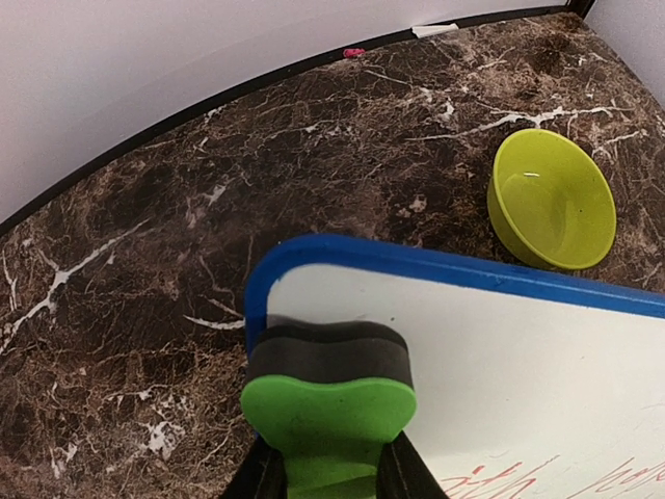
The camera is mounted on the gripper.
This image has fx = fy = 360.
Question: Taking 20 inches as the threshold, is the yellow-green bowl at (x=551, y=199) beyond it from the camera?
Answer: nope

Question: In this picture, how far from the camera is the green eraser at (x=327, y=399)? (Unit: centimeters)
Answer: about 7.0 centimeters

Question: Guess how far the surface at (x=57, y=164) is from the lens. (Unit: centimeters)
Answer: about 28.3 centimeters

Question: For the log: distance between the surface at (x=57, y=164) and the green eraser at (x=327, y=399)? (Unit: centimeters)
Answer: about 36.3 centimeters

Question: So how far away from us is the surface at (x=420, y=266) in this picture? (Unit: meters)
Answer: about 0.079 meters

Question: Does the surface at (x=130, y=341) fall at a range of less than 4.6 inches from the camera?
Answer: nope

